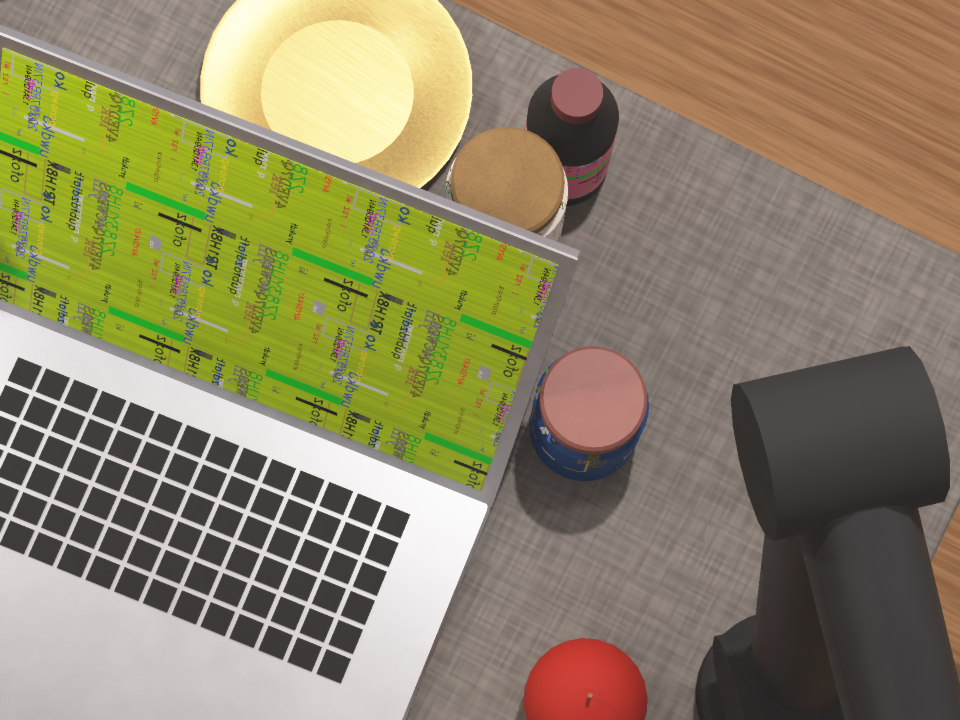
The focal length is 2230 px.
Where along the depth axis is the bottle at 576,127, counting from the camera in metres? Just the number.

1.31

what is distance between the jar at 588,413 and the plate at 346,78
Report lengths in metres. Just the number.

0.29

Estimate the true distance between pixel 364,279 and the bottle at 576,127. Report lengths in metres. Just the number.

0.16

Quick one: depth of the laptop at 238,406 in metres? Just the number.

1.38

When you look at this photo, can you tell me which of the two, pixel 460,0 or the jar at 588,413, is positioned farther away from the camera that took it?

pixel 460,0

Between pixel 77,244 and the laptop at 238,406, how far is it in metres? Just the number.

0.14

